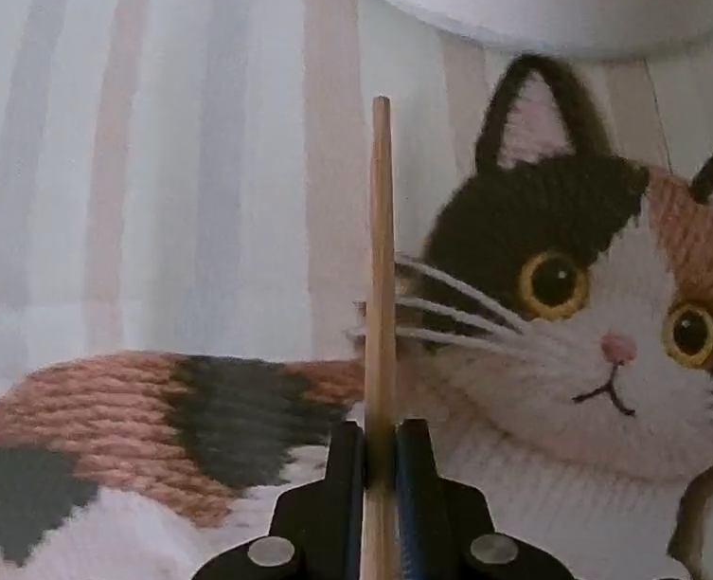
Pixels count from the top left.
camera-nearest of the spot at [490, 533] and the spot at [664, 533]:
The spot at [490, 533]
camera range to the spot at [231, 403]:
5.3 in
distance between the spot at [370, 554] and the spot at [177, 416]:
2.2 in
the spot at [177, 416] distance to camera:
5.3 in
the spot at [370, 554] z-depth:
4.7 in
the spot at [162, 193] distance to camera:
5.7 in
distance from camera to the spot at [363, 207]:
5.4 in
